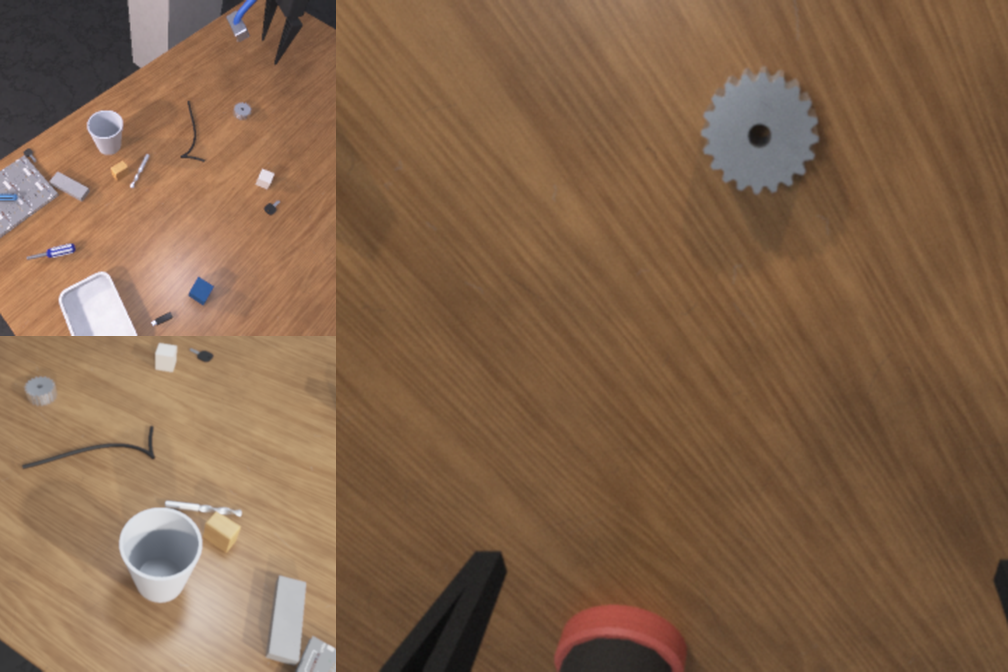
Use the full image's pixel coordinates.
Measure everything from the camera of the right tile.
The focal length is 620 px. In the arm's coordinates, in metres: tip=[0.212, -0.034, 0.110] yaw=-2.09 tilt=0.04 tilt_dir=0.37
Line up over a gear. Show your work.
Gear: pixel (751, 148)
Going straight down, the gripper lands at: (770, 183)
Error right in the picture ≈ -0.008 m
Error up in the picture ≈ 0.020 m
Picture right, in the arm's axes = (cos(yaw), sin(yaw)) = (cos(-2.09), sin(-2.09)) = (-0.496, -0.868)
Picture up, in the arm's axes = (-sin(yaw), cos(yaw)) = (0.868, -0.496)
Move = error right × picture right + error up × picture up = -0.008 × (-0.496, -0.868) + 0.020 × (0.868, -0.496) = (0.021, -0.003) m
Target = tip + move = (0.212, -0.034) + (0.021, -0.003) = (0.233, -0.037) m
Length of the move = √(0.021² + (-0.003)²) = 0.021 m
Lined up already (within 0.02 m)? 0.021 ≥ 0.02, so no
